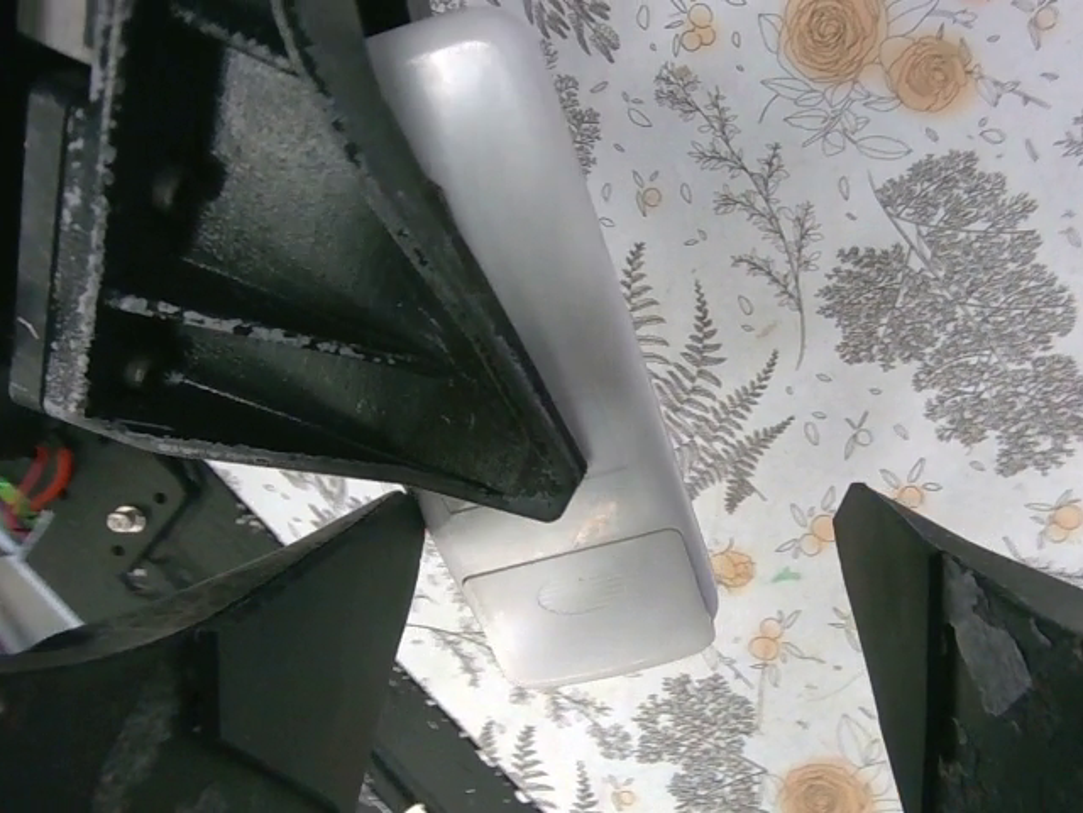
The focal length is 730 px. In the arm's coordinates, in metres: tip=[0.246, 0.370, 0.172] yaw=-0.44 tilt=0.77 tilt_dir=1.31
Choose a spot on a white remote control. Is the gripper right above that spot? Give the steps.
White remote control: at (588, 588)
Going straight down, the gripper lands at: (629, 504)
Offset right in the image: about -0.009 m
Offset up in the image: about -0.019 m
Image right, in the arm's axes = (cos(yaw), sin(yaw)) = (cos(-0.44), sin(-0.44)) = (0.905, -0.426)
Image up, in the arm's axes = (-sin(yaw), cos(yaw)) = (0.426, 0.905)
Move = offset right * image right + offset up * image up = -0.009 * (0.905, -0.426) + (-0.019) * (0.426, 0.905) = (-0.016, -0.013) m
New position = tip + move = (0.246, 0.370) + (-0.016, -0.013) = (0.230, 0.357) m
Length of the move = sqrt((-0.016)^2 + (-0.013)^2) = 0.021 m
Lined up (within 0.02 m)? 0.021 >= 0.02, so no
